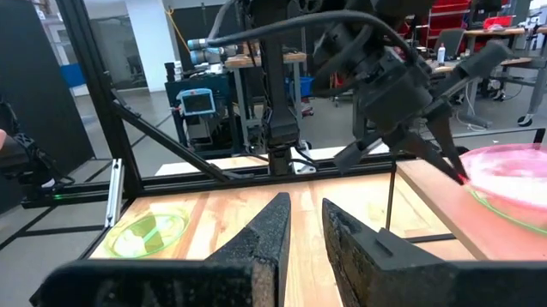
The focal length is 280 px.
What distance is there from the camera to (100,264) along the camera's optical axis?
36 millimetres

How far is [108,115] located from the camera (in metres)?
0.588

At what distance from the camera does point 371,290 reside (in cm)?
6.2

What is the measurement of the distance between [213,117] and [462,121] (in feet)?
9.197

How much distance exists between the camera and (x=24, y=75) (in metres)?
2.434

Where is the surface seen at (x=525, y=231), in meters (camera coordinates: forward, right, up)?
(0.242, 0.222, -0.069)

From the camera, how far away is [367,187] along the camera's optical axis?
608 mm

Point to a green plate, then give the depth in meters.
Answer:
[502,207], 0.273 meters

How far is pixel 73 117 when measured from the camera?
2942 millimetres

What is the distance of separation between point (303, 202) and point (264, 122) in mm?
194

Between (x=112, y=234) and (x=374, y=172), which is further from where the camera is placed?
(x=374, y=172)

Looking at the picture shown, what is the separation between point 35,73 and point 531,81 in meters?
4.919

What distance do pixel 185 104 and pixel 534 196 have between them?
2.488m

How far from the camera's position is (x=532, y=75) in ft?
10.070

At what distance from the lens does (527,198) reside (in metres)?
0.281

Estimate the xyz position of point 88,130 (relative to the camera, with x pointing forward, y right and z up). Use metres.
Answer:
(3.316, -2.201, 0.272)

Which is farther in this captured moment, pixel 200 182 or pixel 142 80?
pixel 142 80

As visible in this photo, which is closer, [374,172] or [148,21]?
[374,172]
